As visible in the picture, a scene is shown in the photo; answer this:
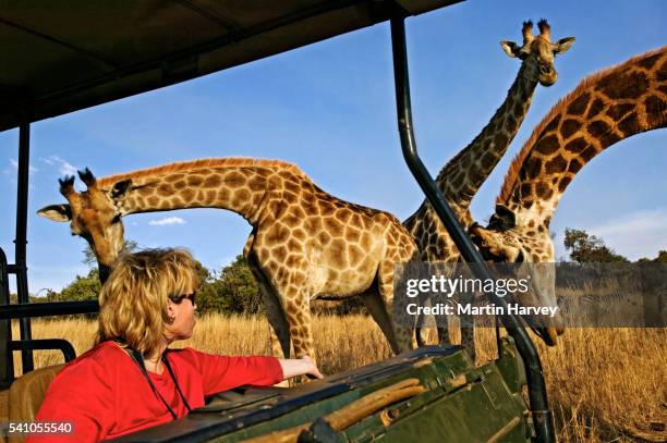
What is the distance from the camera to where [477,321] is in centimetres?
771

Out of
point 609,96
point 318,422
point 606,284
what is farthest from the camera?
point 606,284

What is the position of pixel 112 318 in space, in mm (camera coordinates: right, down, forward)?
(-567, 249, 1529)

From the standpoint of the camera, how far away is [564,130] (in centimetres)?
514

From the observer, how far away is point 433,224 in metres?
5.14

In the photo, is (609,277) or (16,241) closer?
(16,241)

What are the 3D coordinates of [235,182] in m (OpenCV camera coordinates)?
(-0.75, -0.30, 4.57)

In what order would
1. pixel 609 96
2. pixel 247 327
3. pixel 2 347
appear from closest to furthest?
pixel 2 347 → pixel 609 96 → pixel 247 327

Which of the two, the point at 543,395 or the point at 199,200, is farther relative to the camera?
the point at 199,200

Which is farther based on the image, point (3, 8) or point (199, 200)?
point (199, 200)

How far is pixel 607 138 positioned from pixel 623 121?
0.19 meters

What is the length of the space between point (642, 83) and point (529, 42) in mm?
1021

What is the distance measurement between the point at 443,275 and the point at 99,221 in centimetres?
268

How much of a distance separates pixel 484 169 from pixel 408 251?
1070 mm

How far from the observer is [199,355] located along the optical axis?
179 centimetres

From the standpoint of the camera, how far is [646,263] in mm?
20875

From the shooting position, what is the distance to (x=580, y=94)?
5.20 meters

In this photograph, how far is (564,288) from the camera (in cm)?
1424

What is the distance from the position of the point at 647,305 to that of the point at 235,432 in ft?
39.2

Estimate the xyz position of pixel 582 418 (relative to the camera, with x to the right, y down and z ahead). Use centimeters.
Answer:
(174, 137, 414)

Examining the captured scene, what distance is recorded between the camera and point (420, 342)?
4566 millimetres

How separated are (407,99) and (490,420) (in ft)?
3.49

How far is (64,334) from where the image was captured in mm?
9586
